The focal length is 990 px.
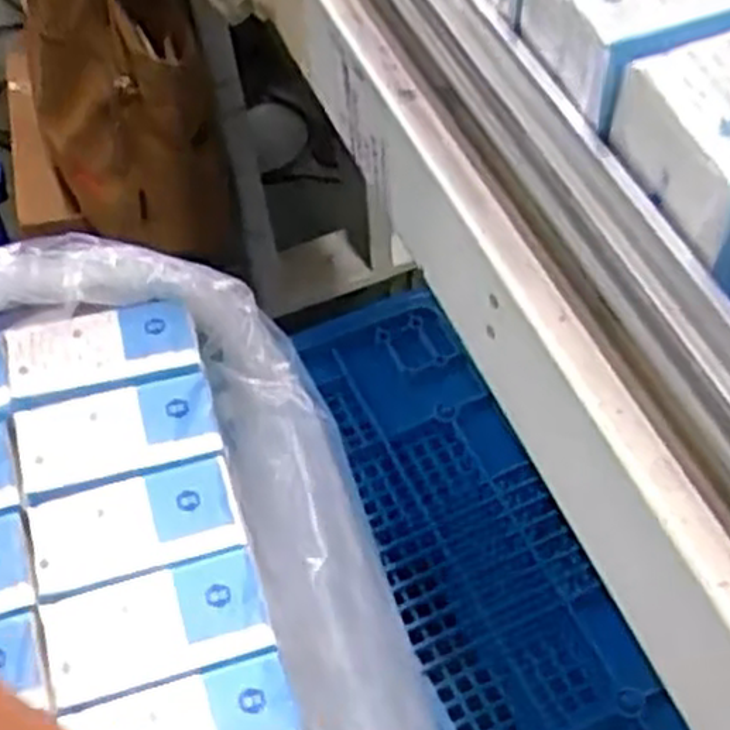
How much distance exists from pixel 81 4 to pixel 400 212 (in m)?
0.632

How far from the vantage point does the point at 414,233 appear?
0.520m

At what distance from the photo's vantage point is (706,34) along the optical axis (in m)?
0.341

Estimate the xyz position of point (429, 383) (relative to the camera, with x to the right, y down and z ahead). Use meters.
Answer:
(0.053, 0.016, 0.829)

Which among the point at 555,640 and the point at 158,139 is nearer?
the point at 555,640

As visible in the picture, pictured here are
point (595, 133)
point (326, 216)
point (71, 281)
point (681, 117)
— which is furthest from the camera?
point (326, 216)

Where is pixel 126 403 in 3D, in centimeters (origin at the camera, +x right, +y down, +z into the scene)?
(-14.8, 2.4, 60.7)

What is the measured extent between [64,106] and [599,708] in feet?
2.632

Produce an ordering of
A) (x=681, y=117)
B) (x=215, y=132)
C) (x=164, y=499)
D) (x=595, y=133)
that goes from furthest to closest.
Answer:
(x=215, y=132)
(x=164, y=499)
(x=595, y=133)
(x=681, y=117)

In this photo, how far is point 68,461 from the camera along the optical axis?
0.586 meters

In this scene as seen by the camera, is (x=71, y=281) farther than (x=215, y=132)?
No

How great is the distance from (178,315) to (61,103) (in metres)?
0.526

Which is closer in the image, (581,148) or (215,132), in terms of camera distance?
(581,148)

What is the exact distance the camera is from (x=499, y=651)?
69.0 centimetres

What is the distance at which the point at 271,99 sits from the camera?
1797 millimetres

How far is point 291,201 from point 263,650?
48.84 inches

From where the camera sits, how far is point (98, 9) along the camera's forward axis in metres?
0.990

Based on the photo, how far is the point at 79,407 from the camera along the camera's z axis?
601 millimetres

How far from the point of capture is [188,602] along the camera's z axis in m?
0.532

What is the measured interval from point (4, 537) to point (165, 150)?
22.91 inches

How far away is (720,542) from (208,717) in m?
0.286

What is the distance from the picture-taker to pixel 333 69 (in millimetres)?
524

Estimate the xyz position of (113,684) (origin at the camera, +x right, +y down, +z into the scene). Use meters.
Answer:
(-0.132, 0.168, 0.507)
